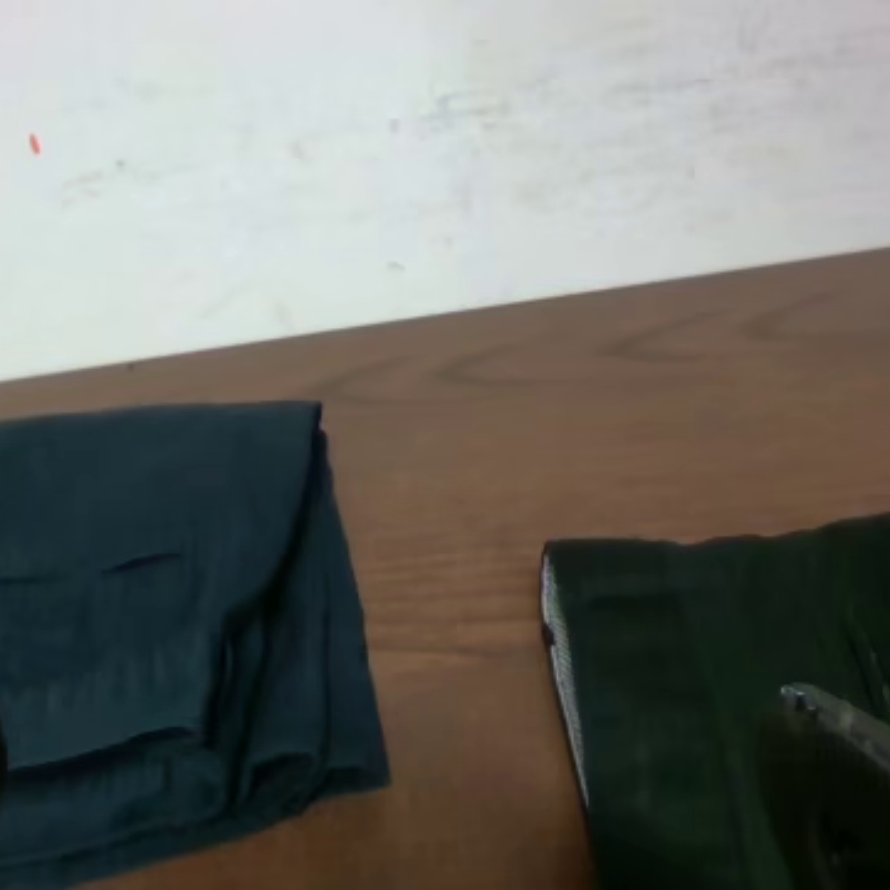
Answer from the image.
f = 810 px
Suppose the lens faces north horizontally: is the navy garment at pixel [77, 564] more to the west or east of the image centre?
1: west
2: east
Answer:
1: west
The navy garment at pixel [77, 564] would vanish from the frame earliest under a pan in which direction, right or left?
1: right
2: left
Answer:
1: right
